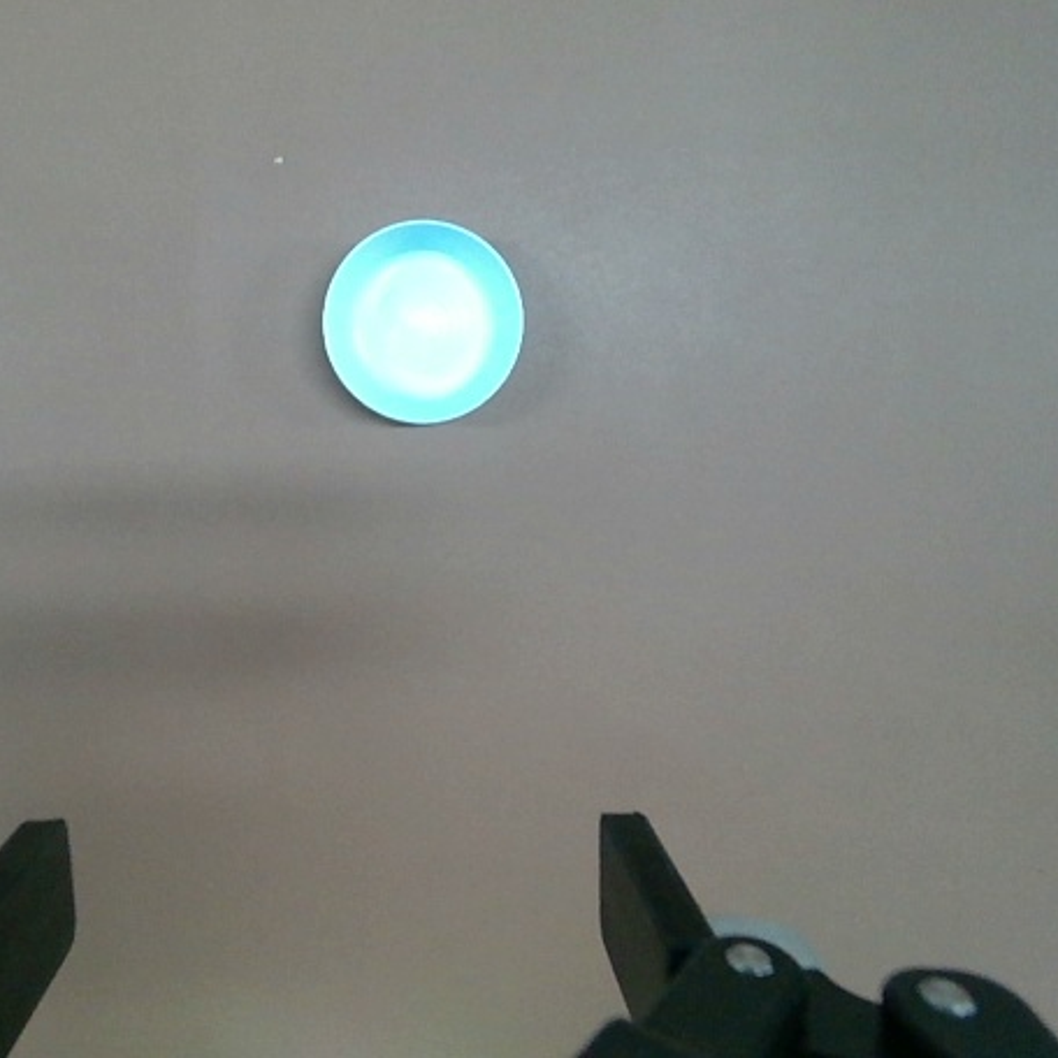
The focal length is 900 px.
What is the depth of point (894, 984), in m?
0.098
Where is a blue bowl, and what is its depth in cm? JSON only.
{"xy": [423, 323], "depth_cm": 57.1}
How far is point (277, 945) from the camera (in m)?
0.643
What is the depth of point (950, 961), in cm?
63.9
